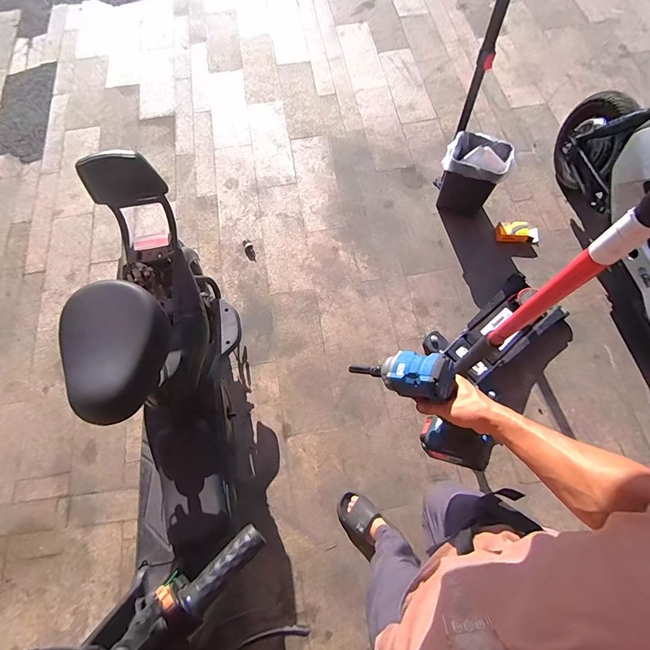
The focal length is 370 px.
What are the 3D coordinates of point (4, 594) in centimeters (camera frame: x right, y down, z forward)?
(-98.4, 82.8, 113.5)

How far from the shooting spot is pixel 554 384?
4.448 feet

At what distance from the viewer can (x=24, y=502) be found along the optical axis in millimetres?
1233

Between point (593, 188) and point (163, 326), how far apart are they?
1.601 meters

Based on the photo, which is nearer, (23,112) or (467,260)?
(467,260)

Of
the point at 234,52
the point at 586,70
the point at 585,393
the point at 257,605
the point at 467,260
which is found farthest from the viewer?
the point at 234,52

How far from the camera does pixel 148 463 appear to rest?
100.8cm

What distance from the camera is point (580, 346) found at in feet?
4.605

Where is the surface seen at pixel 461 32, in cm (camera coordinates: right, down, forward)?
(72.8, -156.2, 197.6)

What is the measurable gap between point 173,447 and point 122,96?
194.3cm

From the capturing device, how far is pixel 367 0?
209.8 cm

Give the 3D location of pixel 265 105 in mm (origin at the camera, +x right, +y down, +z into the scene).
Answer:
(-305, -1134, 1909)

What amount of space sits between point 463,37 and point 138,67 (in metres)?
1.755

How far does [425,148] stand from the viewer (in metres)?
1.740

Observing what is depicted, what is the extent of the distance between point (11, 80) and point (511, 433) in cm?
292.6

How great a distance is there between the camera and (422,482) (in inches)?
49.66

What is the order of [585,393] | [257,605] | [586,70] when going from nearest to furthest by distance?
[257,605] → [585,393] → [586,70]

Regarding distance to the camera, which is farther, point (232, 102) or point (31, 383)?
point (232, 102)

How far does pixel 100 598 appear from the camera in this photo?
1131mm

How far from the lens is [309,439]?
4.345 ft

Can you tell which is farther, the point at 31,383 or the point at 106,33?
the point at 106,33

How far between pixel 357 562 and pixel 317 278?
40.65 inches

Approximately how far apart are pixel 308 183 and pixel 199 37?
1168 millimetres
